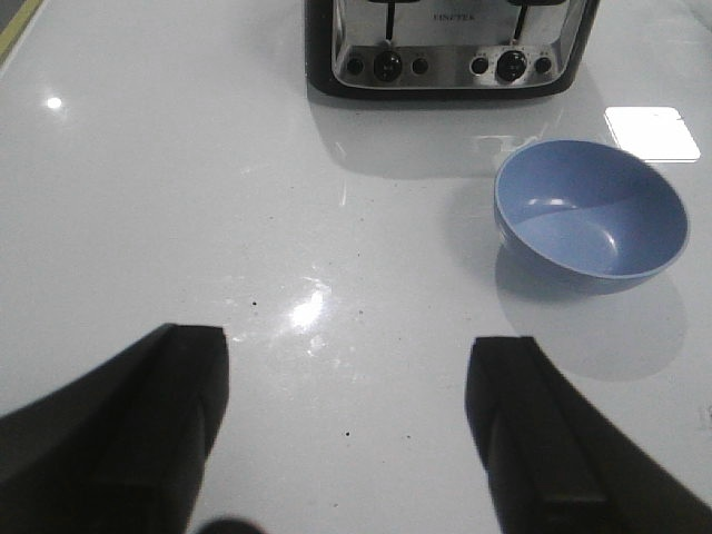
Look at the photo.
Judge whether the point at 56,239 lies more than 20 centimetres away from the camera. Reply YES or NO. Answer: YES
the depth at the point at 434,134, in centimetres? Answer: 52.2 centimetres
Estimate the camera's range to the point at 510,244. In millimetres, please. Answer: 387 millimetres
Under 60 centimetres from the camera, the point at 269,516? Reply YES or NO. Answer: YES
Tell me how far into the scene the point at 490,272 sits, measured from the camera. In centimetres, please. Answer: 42.2 centimetres
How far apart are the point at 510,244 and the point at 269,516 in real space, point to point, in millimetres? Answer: 233 millimetres
